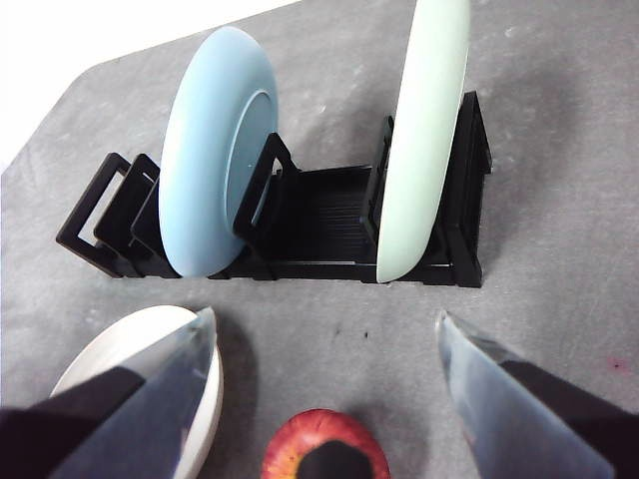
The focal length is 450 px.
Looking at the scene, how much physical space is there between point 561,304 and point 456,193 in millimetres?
103

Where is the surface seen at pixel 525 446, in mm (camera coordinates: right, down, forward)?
(38, 40, 87)

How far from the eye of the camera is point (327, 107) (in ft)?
1.706

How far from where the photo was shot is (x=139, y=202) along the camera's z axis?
1.603ft

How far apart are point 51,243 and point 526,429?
26.29 inches

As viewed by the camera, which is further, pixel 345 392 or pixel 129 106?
pixel 129 106

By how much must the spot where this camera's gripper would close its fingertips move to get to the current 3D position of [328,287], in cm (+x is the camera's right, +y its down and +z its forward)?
(0.1, 1.6, 24.7)

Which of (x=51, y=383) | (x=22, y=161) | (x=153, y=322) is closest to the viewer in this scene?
(x=153, y=322)

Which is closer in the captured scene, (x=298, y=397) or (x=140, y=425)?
(x=140, y=425)

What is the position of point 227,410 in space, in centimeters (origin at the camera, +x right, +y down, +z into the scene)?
(-7.9, 13.6, 35.6)

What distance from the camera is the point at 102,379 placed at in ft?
0.292

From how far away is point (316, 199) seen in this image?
0.439 meters

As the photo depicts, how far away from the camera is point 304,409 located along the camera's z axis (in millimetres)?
331

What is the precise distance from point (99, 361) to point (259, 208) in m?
0.210

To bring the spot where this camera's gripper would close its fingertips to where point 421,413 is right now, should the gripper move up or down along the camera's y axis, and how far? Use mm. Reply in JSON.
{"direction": "down", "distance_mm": 89}

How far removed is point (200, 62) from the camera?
0.280 m

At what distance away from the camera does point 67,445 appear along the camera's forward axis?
67 millimetres

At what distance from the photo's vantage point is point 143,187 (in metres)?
0.491

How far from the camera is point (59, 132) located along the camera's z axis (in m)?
0.812

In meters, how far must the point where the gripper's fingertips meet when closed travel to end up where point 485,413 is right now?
0.050

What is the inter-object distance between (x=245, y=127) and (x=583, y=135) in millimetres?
263

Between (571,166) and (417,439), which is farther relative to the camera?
(571,166)

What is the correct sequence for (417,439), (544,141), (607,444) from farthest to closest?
(544,141) → (417,439) → (607,444)

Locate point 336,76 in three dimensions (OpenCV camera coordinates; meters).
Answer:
(0.012, -0.197, 0.547)

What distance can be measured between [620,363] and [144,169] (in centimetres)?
45.7

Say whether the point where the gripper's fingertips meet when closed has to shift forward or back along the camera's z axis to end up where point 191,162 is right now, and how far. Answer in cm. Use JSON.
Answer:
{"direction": "forward", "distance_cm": 14.4}

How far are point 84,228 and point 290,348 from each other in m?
0.391
